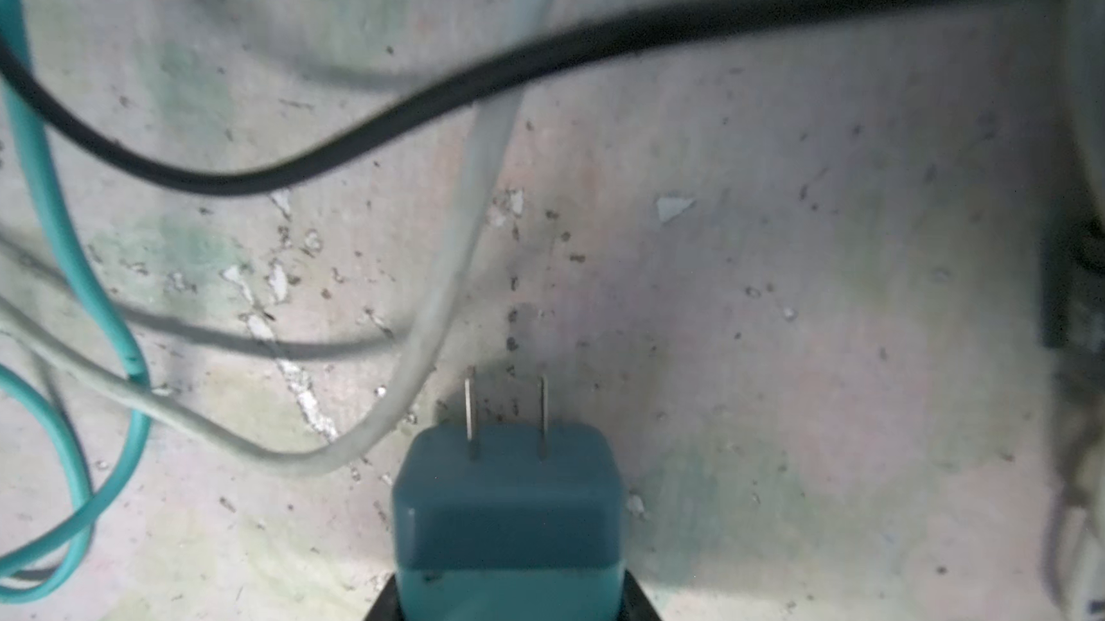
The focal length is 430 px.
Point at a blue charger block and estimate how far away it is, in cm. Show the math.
Location: (505, 505)
Edge pixels: (397, 565), (623, 563)
Size in pixels = √((623 − 397)² + (565 − 563)²) = 226 px
Real size ≈ 3.9 cm
Distance from the camera = focal length × real size / size in pixels = 430 × 3.9 / 226 = 7.4 cm
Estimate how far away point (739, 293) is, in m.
0.09
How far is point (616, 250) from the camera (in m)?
0.09
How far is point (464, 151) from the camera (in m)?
0.08
